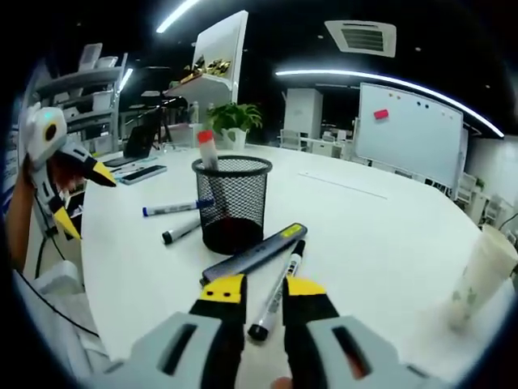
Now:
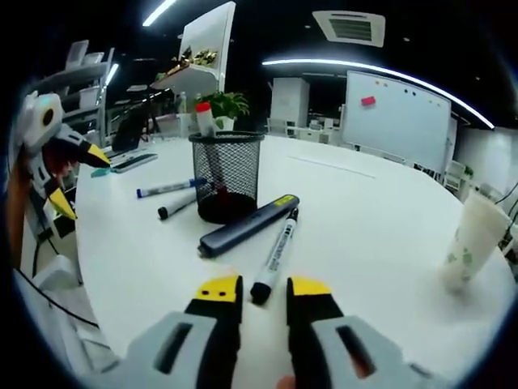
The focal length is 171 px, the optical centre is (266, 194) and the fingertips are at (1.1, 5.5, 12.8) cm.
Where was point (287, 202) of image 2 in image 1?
[294, 233]
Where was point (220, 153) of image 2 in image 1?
[224, 187]
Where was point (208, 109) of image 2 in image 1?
[211, 139]
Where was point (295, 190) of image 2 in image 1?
[304, 211]
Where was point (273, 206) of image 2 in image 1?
[279, 237]
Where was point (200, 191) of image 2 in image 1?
[204, 218]
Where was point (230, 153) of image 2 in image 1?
[234, 187]
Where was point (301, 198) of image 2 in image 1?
[309, 227]
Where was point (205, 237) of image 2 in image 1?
[208, 271]
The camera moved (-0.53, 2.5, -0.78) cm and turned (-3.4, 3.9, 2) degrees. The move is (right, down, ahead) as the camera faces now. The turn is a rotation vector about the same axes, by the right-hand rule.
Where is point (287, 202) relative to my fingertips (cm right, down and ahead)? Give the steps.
Same point in image 1: (294, 233)
Lens distortion: too large to triangulate
Estimated depth ≈ 22.3 cm
Right of the camera = (x − centre x) × depth ÷ focal length = (287 − 266) × 22.3 ÷ 171 = 2.7 cm
Down from the camera = (y − centre y) × depth ÷ focal length = (202 − 194) × 22.3 ÷ 171 = 1.0 cm
From the fingertips = (right, down, depth) − fingertips = (2.7, 1.0, 22.3) − (1.1, 5.5, 12.8) = (1.6, -4.5, 9.5) cm
Between the fingers? no
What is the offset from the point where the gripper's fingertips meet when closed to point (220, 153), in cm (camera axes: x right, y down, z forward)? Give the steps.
Same point in image 1: (224, 187)
Lens distortion: too large to triangulate
Estimated depth ≈ 15.8 cm
Right of the camera ≈ -4.5 cm
Down from the camera ≈ -4.0 cm
From the fingertips = (right, down, depth) − fingertips = (-4.5, -4.0, 15.8) − (1.1, 5.5, 12.8) = (-5.6, -9.5, 3.0) cm
Between the fingers? no
